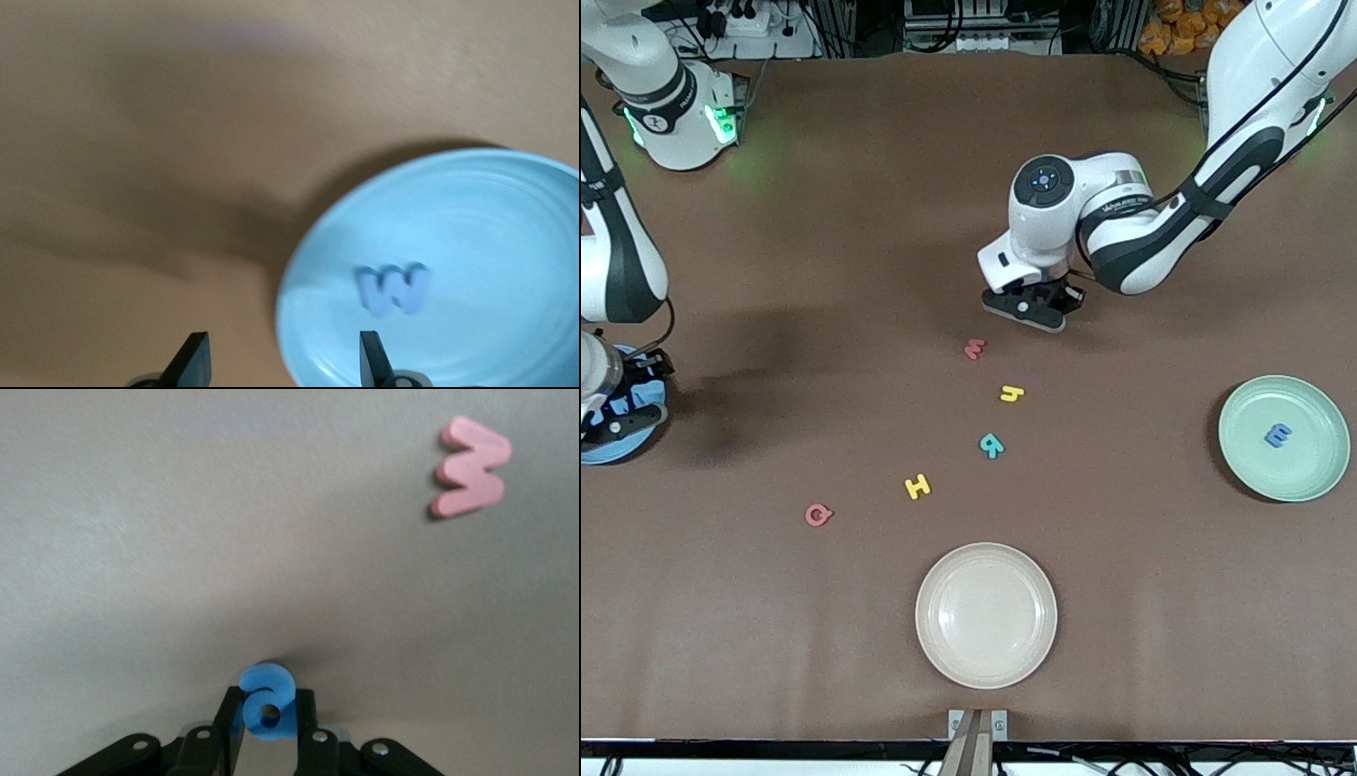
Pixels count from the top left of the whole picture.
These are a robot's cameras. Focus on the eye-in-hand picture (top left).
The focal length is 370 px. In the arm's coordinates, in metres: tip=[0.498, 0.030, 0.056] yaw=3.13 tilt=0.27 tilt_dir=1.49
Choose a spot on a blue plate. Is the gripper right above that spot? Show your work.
Blue plate: pixel (518, 209)
Where the gripper would land: (289, 294)
Error right in the picture ≈ 0.124 m
Error up in the picture ≈ 0.041 m
Picture right, in the arm's axes = (cos(yaw), sin(yaw)) = (cos(3.13), sin(3.13)) = (-1.000, 0.012)
Picture up, in the arm's axes = (-sin(yaw), cos(yaw)) = (-0.012, -1.000)
Move = error right · picture right + error up · picture up = 0.124 · (-1.000, 0.012) + 0.041 · (-0.012, -1.000) = (-0.124, -0.040) m
Target = tip + move = (0.498, 0.030) + (-0.124, -0.040) = (0.374, -0.010) m
Distance to move = √((-0.124)² + (-0.040)²) = 0.130 m
Lined up (within 0.02 m)? 0.130 ≥ 0.02, so no
